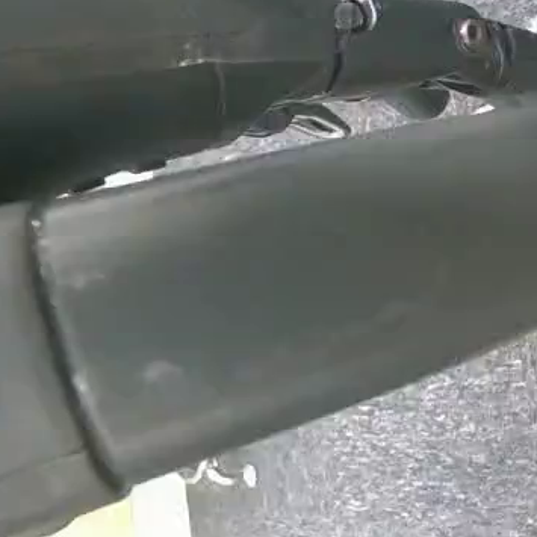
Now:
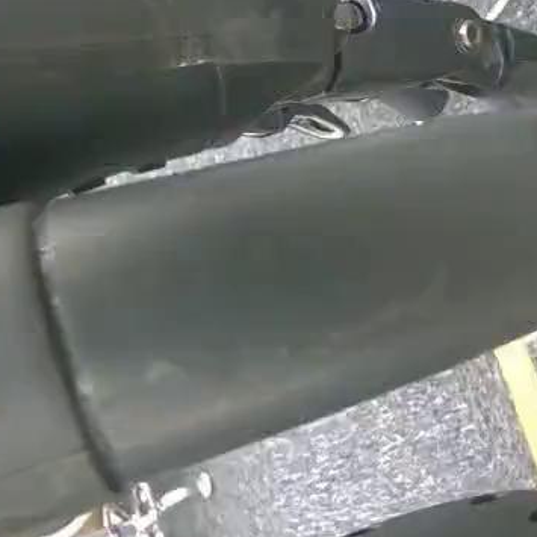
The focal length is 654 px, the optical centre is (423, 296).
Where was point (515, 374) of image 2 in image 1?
out of view
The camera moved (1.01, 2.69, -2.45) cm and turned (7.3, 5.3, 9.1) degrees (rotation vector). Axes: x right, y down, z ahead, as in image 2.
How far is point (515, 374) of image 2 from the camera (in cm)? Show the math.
Same point in image 1: out of view, so can't triangulate
Depth by eye: about 66.3 cm
